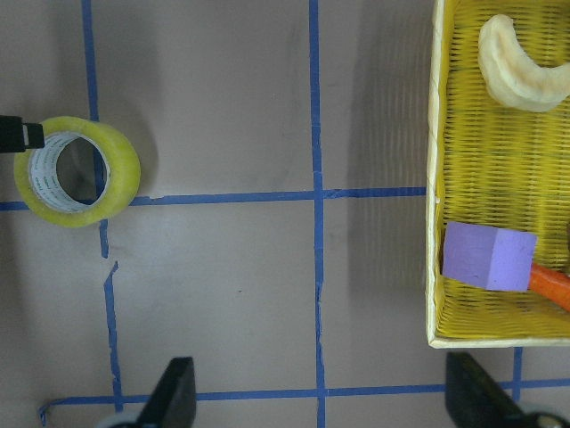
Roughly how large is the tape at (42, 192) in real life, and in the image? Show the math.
True size ≈ 10.8 cm
Edges: (64, 225), (88, 120)
Size in the image = √((88 − 64)² + (225 − 120)²) = 108 px
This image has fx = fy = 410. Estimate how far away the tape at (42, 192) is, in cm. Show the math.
Depth = focal length × true size / size in the image = 410 × 10.8 / 108 = 41.0 cm
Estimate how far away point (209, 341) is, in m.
0.49
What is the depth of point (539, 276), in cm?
45.1
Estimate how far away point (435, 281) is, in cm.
40.7
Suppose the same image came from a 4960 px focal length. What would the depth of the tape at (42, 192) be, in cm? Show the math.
Depth = focal length × true size / size in the image = 4960 × 10.8 / 108 = 496.0 cm
